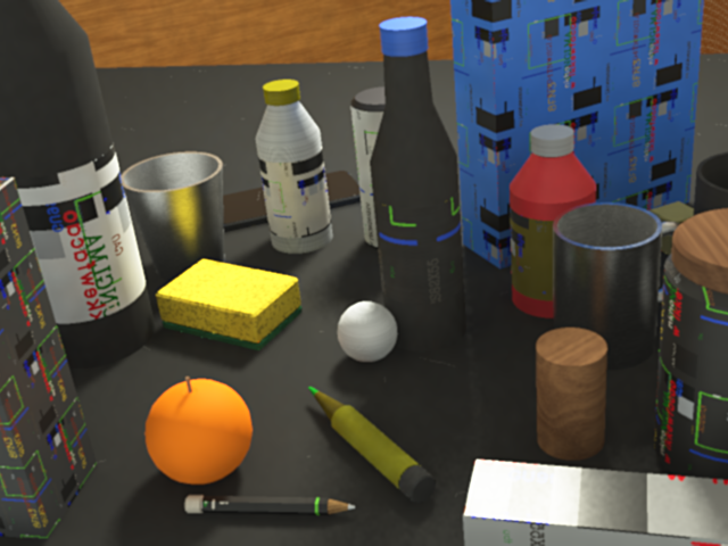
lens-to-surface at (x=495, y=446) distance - 23.7 inches
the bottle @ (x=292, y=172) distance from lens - 32.5 inches
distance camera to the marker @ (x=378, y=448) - 23.0 inches
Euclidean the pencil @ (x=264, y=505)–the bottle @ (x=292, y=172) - 13.4 inches
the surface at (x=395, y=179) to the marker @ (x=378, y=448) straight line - 7.0 inches
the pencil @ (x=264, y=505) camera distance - 22.2 inches
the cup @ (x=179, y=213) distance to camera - 31.3 inches
